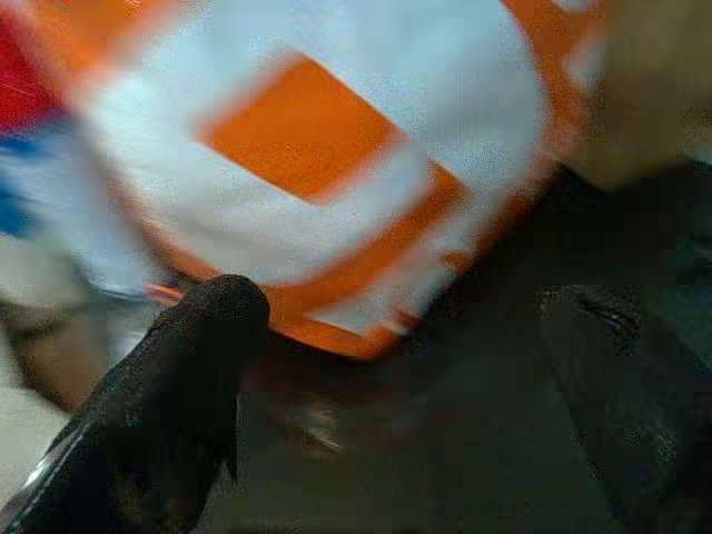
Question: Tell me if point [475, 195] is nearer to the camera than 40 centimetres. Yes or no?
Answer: Yes

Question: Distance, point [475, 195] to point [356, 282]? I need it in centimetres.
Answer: approx 7 centimetres

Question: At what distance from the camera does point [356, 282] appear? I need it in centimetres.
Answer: Point [356, 282] sits about 23 centimetres away.

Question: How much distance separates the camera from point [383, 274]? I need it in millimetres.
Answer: It's 227 millimetres away.

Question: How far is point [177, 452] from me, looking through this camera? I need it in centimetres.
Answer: 6 centimetres or so.

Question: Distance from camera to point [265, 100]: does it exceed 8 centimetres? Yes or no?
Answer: Yes

